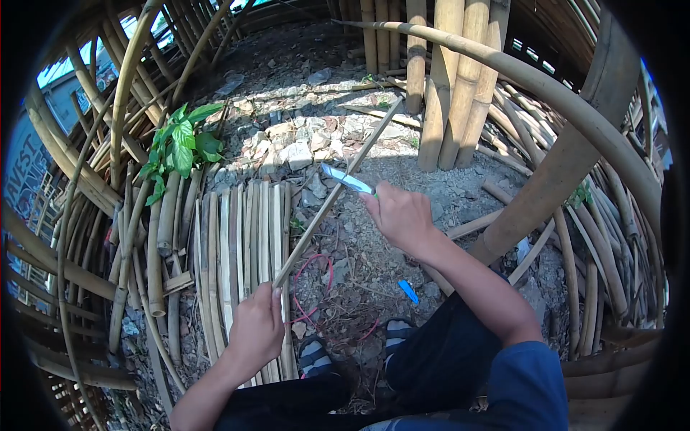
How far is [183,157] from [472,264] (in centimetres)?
114.0

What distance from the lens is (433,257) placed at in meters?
0.299

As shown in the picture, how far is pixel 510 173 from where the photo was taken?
0.855 m

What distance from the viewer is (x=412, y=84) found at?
973 millimetres

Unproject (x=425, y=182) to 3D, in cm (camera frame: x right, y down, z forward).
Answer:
(35.5, -16.1, 88.1)

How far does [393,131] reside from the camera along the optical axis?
3.451 ft

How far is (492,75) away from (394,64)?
1.015 m

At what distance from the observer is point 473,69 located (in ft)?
1.564

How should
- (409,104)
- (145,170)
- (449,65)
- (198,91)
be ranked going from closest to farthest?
(449,65), (145,170), (409,104), (198,91)

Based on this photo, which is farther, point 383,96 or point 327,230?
point 383,96

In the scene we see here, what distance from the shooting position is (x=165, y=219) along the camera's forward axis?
73.5 centimetres

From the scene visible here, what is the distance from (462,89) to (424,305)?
738 mm

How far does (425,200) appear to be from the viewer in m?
0.320

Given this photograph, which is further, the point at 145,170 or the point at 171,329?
the point at 145,170

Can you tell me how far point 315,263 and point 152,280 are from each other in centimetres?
67.3

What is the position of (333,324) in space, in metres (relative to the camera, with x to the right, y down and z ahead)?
(-0.026, 0.339, 0.668)

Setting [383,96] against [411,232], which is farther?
[383,96]

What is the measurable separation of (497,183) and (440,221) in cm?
38.8

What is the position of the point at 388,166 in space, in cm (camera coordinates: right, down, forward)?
(21.0, -24.2, 95.7)

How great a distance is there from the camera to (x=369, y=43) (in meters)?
1.136

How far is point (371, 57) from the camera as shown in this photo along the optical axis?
1236 mm

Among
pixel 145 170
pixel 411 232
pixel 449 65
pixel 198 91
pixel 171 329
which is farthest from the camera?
pixel 198 91

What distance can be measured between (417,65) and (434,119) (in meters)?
0.474
